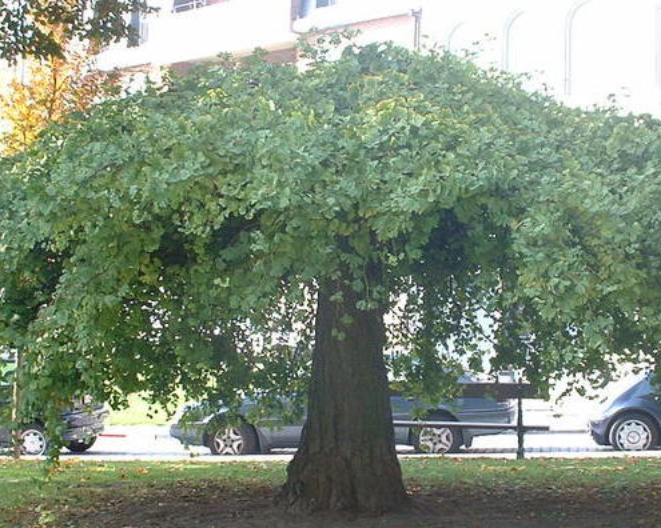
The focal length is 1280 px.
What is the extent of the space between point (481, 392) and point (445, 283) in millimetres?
6636

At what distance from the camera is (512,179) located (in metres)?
8.62

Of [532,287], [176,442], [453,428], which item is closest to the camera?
[532,287]

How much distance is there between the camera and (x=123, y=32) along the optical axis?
14539mm

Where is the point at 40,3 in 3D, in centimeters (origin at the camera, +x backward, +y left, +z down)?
(-1428, 322, -290)

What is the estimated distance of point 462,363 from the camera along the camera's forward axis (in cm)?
1378

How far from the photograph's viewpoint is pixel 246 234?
908 centimetres

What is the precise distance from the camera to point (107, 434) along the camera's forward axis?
24891 millimetres

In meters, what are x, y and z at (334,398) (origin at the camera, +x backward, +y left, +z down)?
(-10.90, -0.03, 1.15)

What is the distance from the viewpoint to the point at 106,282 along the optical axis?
8.83m

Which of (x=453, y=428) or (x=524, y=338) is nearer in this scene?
(x=524, y=338)

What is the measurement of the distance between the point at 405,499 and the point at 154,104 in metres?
3.99

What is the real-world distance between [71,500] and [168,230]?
3913mm

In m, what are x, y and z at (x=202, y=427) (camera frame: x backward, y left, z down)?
(-11.74, 1.18, 1.51)

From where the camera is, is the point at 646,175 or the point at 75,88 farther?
the point at 75,88

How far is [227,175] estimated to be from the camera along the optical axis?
28.4 ft

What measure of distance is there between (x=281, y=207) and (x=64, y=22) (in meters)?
7.07

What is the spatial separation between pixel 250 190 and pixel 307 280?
1466mm

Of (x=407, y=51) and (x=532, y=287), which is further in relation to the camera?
(x=407, y=51)

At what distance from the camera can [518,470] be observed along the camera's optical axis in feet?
48.4

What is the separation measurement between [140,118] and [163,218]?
978mm

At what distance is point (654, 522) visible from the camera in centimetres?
1067

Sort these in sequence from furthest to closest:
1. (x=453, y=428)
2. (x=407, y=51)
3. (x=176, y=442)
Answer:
(x=176, y=442) → (x=453, y=428) → (x=407, y=51)
